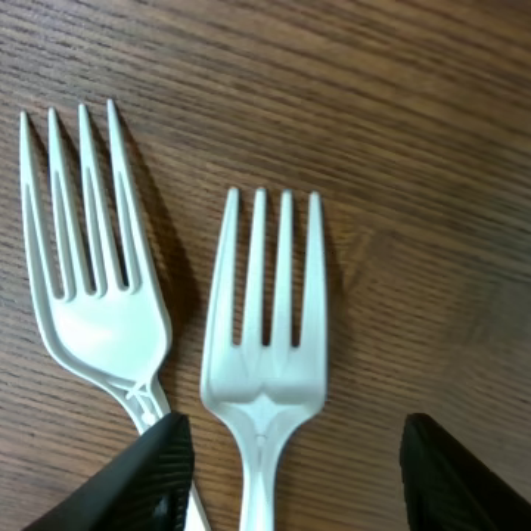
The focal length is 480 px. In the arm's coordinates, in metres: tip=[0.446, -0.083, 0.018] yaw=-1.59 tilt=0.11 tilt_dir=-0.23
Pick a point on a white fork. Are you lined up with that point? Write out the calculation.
White fork: at (263, 384)
Spot straight below the gripper: (295, 379)
Gap right in the picture ≈ -0.008 m
Gap up in the picture ≈ -0.001 m
Picture right, in the arm's axes = (cos(yaw), sin(yaw)) = (cos(-1.59), sin(-1.59)) = (-0.019, -1.000)
Picture up, in the arm's axes = (-sin(yaw), cos(yaw)) = (1.000, -0.019)
Move = gap right × picture right + gap up × picture up = -0.008 × (-0.019, -1.000) + (-0.001) × (1.000, -0.019) = (-0.001, 0.008) m
Target = tip + move = (0.446, -0.083) + (-0.001, 0.008) = (0.445, -0.075) m
Length of the move = √((-0.001)² + 0.008²) = 0.008 m
Lined up (within 0.02 m)? 0.008 < 0.02, so yes
